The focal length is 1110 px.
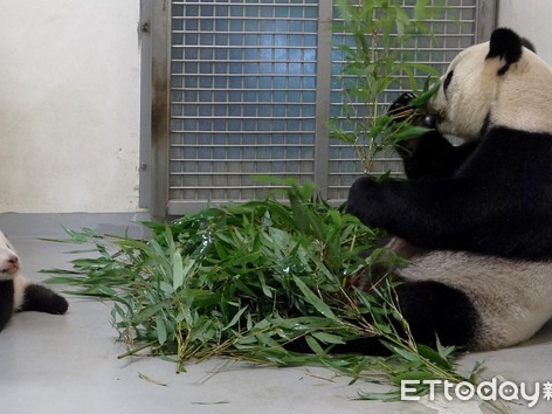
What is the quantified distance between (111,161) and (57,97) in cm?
45

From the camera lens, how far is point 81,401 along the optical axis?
3413 mm

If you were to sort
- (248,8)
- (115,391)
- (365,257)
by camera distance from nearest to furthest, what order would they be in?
(115,391)
(365,257)
(248,8)

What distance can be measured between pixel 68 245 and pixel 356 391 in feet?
8.42

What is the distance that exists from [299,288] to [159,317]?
51cm

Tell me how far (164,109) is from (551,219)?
2.47m

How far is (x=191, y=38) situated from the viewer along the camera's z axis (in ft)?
19.1

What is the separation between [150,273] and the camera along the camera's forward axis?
4.61 metres

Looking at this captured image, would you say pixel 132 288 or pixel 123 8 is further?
pixel 123 8

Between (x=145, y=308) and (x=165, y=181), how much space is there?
189 cm

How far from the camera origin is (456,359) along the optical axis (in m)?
3.91

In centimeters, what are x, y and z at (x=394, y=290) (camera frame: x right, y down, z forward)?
(43, 30, 400)

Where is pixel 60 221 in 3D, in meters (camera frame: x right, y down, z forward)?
(-1.17, 0.08, 5.99)

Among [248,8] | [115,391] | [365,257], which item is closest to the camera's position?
[115,391]

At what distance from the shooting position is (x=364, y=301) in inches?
156

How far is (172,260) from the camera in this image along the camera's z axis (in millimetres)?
4257

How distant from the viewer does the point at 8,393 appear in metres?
3.46

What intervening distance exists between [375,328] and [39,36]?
286 cm

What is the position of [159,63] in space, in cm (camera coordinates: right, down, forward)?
(-60, -74, 576)

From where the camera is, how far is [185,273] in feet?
13.4

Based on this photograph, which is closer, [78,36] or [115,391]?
[115,391]

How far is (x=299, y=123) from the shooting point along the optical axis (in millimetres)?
5912

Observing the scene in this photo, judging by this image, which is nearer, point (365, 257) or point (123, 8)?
point (365, 257)
